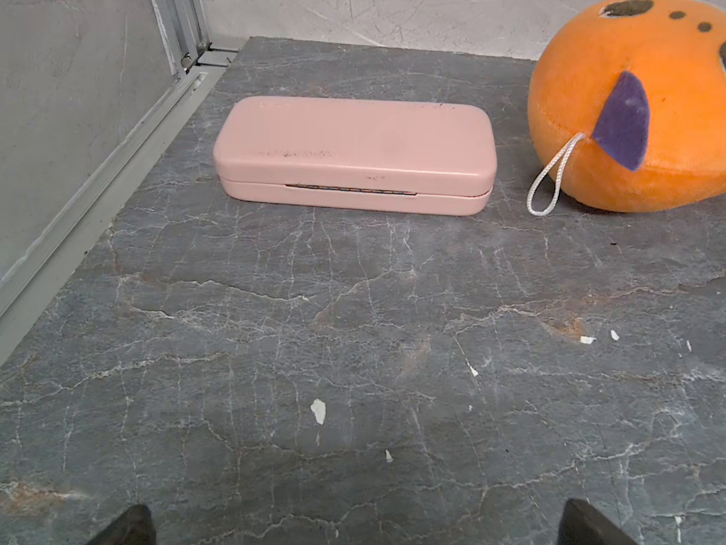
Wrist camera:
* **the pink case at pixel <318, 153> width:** 2.6 in
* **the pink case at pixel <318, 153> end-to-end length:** 6.1 in
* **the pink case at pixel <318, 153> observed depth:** 8.8 in
